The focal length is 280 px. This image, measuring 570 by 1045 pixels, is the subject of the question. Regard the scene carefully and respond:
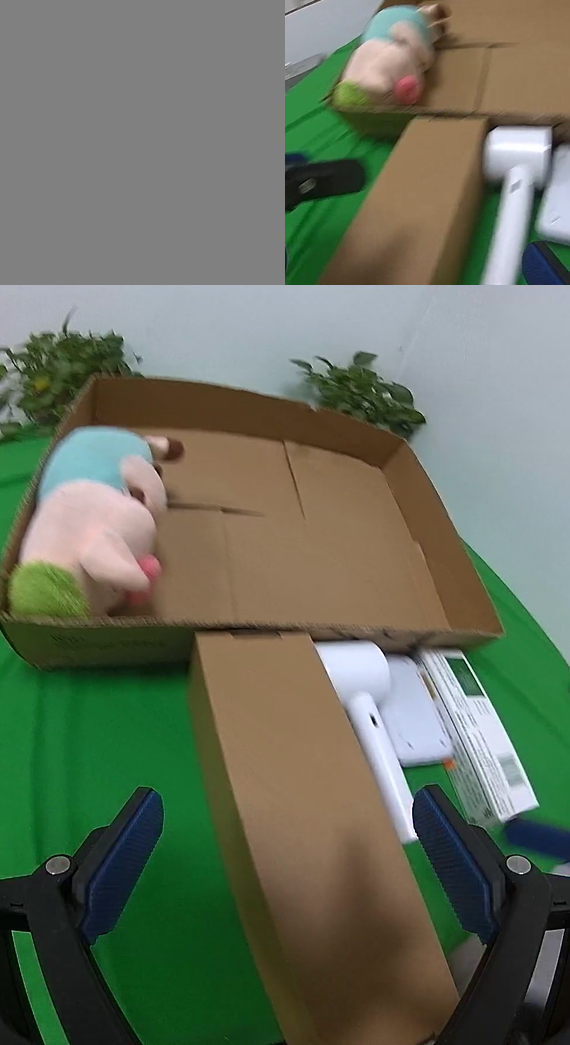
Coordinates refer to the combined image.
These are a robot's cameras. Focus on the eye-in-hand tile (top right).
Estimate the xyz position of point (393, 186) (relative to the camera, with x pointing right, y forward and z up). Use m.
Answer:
(-0.027, 0.224, -0.036)

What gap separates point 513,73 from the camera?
1.180 ft

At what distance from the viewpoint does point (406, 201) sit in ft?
0.685

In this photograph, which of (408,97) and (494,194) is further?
(408,97)

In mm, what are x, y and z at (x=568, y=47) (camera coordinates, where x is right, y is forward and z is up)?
(205, 354, 137)

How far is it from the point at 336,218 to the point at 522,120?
22.2cm

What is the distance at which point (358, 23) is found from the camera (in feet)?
5.169

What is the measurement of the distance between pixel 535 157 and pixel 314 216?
248 millimetres

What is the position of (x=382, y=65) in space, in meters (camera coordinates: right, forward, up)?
(-0.054, 0.334, 0.096)

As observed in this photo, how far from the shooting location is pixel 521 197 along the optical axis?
0.217 meters

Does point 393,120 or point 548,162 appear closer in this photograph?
point 548,162

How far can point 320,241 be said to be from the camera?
0.275m

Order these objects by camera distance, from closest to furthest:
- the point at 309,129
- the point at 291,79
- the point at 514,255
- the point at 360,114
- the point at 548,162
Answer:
the point at 514,255
the point at 548,162
the point at 360,114
the point at 309,129
the point at 291,79

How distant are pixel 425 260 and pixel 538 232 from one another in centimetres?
10.3

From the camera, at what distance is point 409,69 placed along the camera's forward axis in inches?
13.60

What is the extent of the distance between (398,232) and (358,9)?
1.614 m

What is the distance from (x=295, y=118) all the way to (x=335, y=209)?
29.0 centimetres

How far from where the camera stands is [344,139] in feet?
1.340

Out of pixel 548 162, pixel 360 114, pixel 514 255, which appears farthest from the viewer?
pixel 360 114

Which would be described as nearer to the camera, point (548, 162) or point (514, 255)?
point (514, 255)

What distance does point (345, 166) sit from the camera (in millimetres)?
135

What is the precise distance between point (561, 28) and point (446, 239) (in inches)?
14.44

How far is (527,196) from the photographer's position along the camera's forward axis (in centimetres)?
21.9
